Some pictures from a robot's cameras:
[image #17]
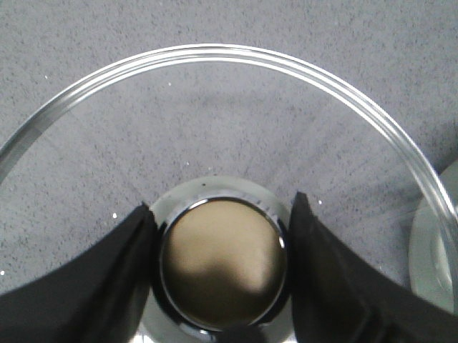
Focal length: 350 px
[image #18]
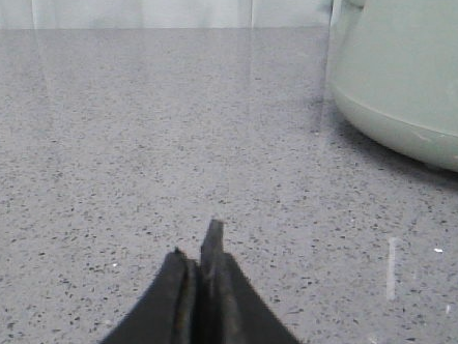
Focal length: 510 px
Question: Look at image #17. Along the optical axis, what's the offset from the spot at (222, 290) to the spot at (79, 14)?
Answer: 0.310 m

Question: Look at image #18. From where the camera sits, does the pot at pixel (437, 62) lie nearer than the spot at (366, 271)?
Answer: nope

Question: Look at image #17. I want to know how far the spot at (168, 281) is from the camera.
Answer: 0.106 m

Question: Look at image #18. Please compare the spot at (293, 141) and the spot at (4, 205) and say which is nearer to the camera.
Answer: the spot at (4, 205)

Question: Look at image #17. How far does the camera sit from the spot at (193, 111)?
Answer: 0.378 m

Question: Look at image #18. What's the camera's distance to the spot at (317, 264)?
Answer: 0.245 m

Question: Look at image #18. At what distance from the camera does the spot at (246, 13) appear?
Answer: 0.751 m

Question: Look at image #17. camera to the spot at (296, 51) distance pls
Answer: 0.404 m

